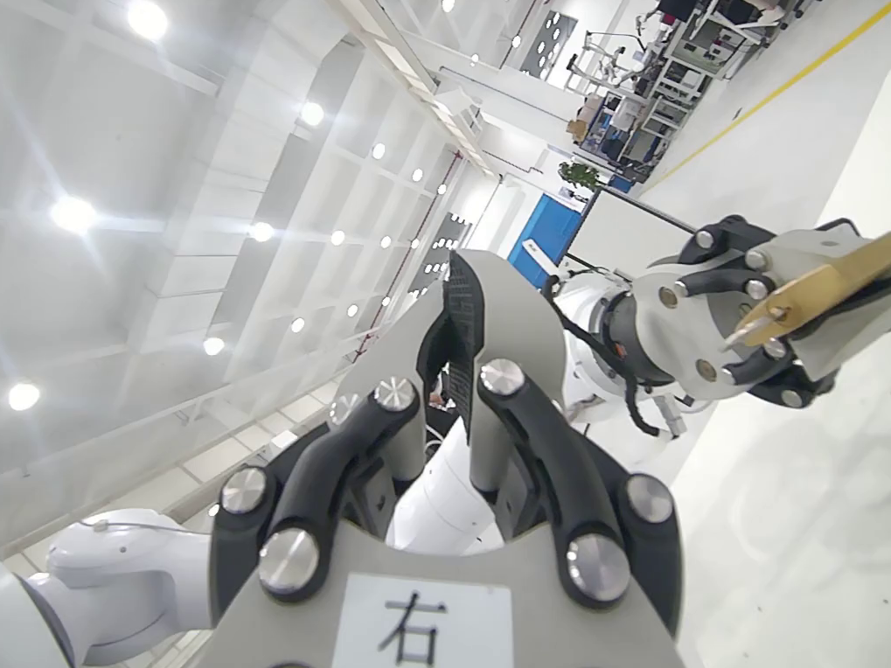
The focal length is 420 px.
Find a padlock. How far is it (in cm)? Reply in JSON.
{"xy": [832, 282], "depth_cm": 12.0}
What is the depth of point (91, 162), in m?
3.00
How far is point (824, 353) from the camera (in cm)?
13.6
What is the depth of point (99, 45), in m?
2.74
